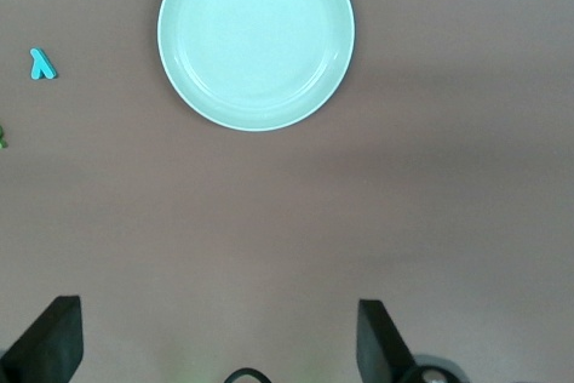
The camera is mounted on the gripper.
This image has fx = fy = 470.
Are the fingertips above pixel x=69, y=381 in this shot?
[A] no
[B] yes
B

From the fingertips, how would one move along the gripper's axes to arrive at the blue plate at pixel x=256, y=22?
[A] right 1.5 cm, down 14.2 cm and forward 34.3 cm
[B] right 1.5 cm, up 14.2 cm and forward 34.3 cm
B

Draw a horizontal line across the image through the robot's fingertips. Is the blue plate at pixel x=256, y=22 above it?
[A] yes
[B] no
A

